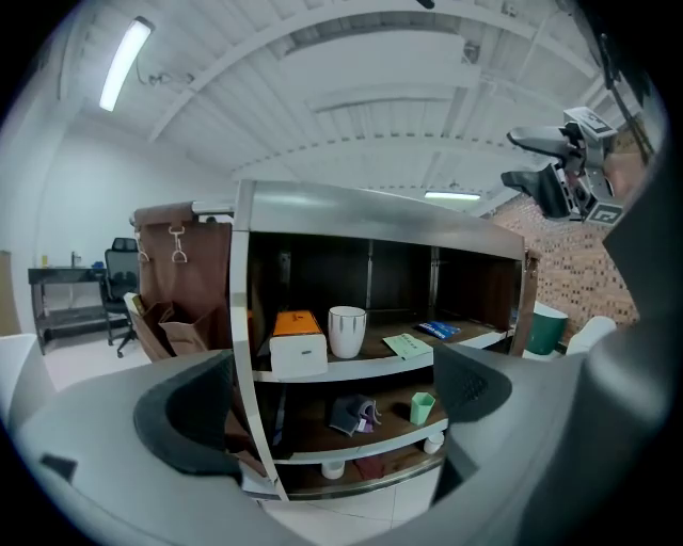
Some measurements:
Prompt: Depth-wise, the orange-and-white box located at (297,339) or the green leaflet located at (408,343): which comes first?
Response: the orange-and-white box

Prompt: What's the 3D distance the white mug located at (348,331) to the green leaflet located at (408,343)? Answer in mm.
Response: 166 mm

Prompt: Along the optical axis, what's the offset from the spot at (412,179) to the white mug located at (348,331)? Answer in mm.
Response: -2859 mm

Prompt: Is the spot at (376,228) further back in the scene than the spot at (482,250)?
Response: no

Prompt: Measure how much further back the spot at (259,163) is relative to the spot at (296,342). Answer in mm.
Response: 2332 mm

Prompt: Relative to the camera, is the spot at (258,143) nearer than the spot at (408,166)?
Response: yes

